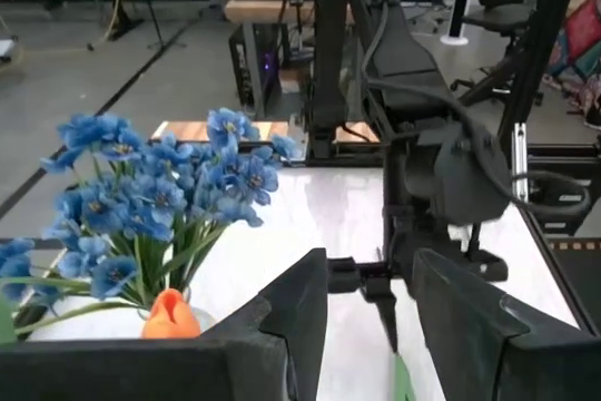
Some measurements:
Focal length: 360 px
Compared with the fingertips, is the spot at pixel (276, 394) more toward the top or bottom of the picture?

Bottom.

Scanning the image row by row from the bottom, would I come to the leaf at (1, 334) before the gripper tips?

Yes.

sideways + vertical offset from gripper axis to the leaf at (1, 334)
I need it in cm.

16.8 cm left and 6.0 cm down.

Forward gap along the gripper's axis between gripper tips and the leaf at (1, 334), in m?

0.040 m.

